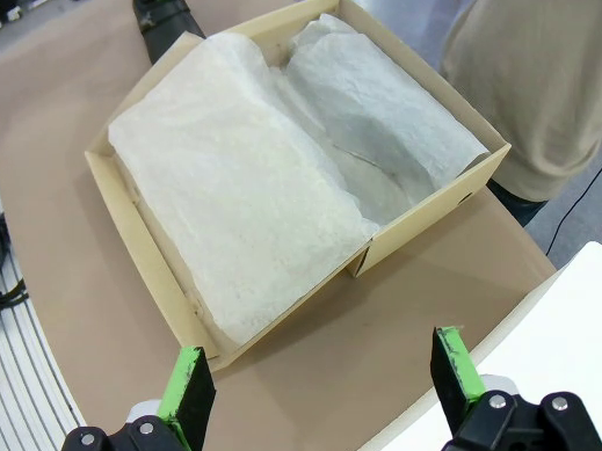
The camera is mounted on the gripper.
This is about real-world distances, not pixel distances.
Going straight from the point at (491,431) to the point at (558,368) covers 33.1 centimeters.
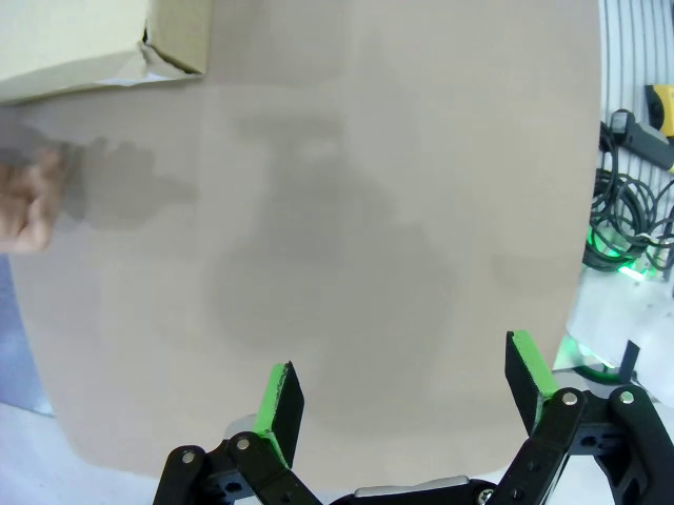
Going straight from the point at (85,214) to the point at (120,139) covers 7.6 centimeters.
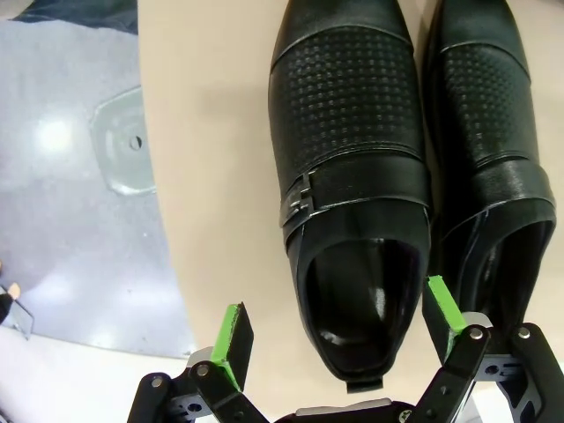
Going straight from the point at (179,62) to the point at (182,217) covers 11.8 centimeters.
